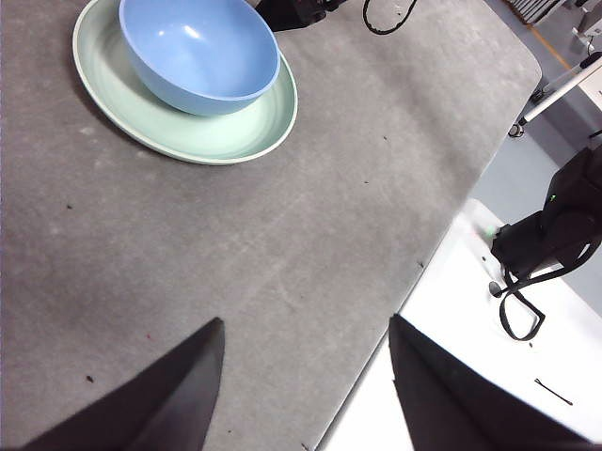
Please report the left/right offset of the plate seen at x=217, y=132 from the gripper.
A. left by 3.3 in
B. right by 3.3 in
A
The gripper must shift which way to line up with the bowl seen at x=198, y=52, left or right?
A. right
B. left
B
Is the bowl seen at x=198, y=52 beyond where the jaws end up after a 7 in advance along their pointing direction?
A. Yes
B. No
A
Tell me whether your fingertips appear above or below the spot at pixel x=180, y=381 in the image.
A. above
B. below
A
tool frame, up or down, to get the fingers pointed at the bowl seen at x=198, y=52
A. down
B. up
B
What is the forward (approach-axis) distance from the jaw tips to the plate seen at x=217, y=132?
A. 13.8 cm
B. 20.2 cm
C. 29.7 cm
C
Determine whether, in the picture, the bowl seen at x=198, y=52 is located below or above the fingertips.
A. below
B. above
B
